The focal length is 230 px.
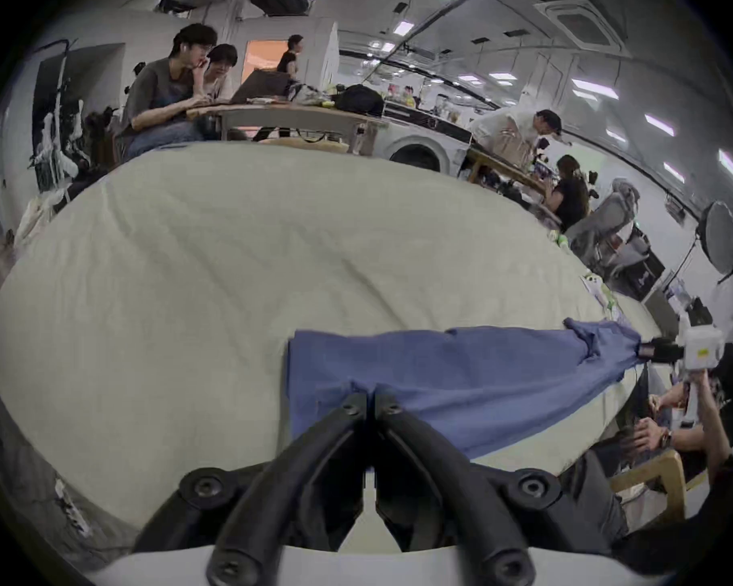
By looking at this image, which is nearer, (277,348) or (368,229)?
(277,348)

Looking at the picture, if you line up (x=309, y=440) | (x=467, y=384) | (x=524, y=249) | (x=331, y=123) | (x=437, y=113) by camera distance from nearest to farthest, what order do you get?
1. (x=309, y=440)
2. (x=467, y=384)
3. (x=524, y=249)
4. (x=331, y=123)
5. (x=437, y=113)

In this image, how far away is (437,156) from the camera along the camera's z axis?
4.048 feet

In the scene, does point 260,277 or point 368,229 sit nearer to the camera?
point 260,277

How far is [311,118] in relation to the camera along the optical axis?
0.899 meters

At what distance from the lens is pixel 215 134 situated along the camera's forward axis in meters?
0.915

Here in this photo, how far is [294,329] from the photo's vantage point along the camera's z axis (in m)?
0.210

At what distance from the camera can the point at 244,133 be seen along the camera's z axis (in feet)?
3.651

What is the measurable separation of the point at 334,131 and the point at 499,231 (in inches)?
40.81

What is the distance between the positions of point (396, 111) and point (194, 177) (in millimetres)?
1127

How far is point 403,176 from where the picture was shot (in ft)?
2.432

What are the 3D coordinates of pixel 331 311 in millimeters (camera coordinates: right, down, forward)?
(-37, 19, 238)

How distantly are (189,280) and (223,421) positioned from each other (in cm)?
16.5

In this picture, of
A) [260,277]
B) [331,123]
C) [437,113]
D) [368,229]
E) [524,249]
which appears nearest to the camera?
[260,277]

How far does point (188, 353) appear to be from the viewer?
16.1cm

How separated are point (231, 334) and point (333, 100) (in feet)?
4.647

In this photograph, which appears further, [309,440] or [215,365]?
[215,365]

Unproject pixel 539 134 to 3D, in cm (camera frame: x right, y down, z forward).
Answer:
(154.4, -141.1, 132.6)

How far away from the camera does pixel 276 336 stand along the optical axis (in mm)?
200

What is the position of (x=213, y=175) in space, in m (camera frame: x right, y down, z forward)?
(-0.366, -0.281, 0.422)

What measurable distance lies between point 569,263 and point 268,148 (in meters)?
1.232

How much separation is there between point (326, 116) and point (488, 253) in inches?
39.45

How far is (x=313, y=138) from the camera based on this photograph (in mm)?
1371
